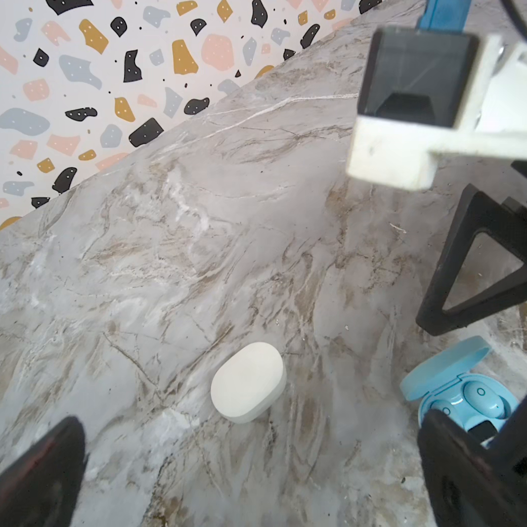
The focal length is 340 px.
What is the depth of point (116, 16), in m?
0.476
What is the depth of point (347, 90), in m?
0.501
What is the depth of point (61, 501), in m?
0.082
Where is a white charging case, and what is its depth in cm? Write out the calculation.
Pixel: (251, 376)
Edge pixels: (227, 360), (271, 404)
Size in pixels = √((271 - 227)² + (404 - 360)²) = 62 px
Physical size ≈ 4.4 cm
Depth = focal length × physical size / size in pixels = 340 × 4.4 / 62 = 24.1 cm
